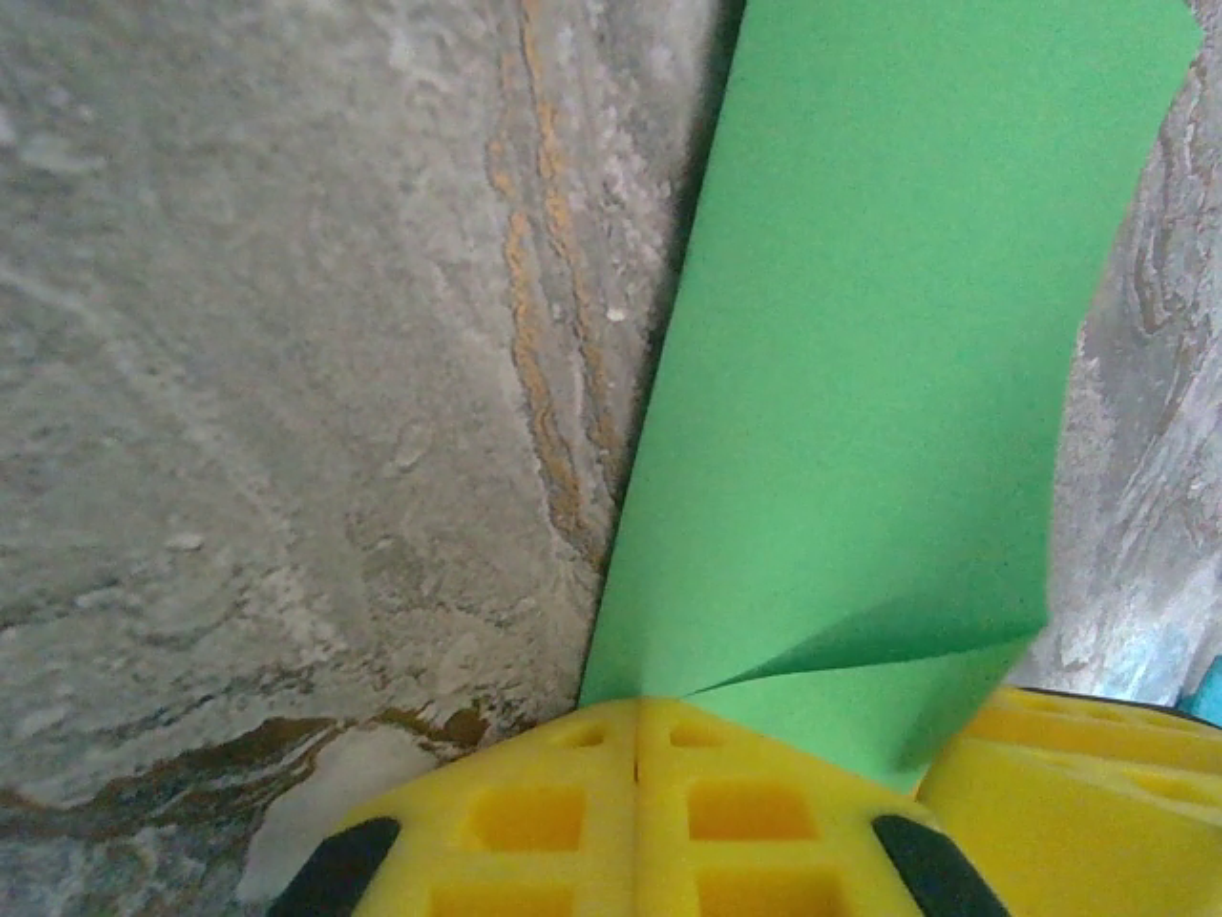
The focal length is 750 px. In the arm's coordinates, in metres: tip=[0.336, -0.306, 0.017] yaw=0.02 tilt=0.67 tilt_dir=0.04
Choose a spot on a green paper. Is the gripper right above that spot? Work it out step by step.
Green paper: pixel (829, 562)
Going straight down, the gripper lands at: (625, 736)
Error right in the picture: about 0.035 m
Error up in the picture: about 0.012 m
Picture right, in the arm's axes = (cos(yaw), sin(yaw)) = (cos(0.02), sin(0.02)) = (1.000, 0.020)
Picture up, in the arm's axes = (-sin(yaw), cos(yaw)) = (-0.020, 1.000)
Move = error right * picture right + error up * picture up = 0.035 * (1.000, 0.020) + 0.012 * (-0.020, 1.000) = (0.035, 0.013) m
Goal = tip + move = (0.336, -0.306) + (0.035, 0.013) = (0.371, -0.293) m
Distance to move = sqrt(0.035^2 + 0.013^2) = 0.037 m
Lined up (within 0.02 m)? 0.037 >= 0.02, so no
